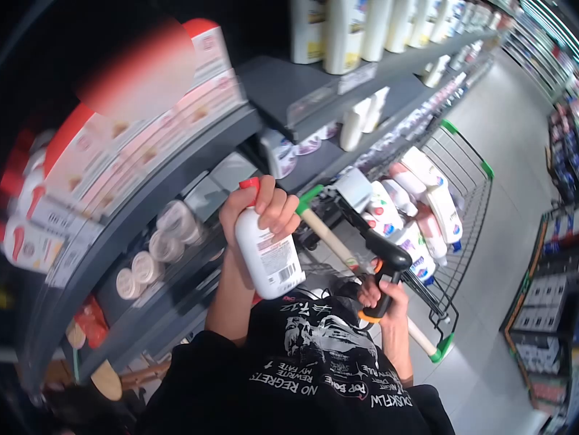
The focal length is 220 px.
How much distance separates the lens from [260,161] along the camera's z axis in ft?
2.298

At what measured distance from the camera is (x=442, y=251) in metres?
0.646

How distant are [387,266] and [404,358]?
20.2 cm

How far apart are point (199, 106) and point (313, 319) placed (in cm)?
38.5

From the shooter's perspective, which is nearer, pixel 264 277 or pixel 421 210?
pixel 264 277

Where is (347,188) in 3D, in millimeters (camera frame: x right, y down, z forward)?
(134, -68, 500)

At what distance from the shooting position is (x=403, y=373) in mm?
314

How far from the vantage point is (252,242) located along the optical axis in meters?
0.249

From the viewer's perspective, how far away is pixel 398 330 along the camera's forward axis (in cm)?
34.4

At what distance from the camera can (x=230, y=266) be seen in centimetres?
30.2

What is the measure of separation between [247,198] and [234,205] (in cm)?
1.7

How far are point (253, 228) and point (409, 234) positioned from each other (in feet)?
1.882

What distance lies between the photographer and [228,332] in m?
0.318

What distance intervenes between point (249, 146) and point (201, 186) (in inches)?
13.27

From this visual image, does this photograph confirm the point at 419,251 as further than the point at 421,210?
No

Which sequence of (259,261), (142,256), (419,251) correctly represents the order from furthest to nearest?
(419,251) > (142,256) > (259,261)

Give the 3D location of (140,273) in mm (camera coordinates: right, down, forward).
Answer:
(-314, 115, 379)

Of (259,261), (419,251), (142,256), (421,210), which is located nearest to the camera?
(259,261)

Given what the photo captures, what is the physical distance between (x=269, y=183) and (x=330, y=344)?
10.35 inches

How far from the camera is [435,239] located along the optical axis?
649mm

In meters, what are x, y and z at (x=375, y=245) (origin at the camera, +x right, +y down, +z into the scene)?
(0.147, 0.048, 0.359)

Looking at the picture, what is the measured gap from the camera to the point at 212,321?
0.319 meters
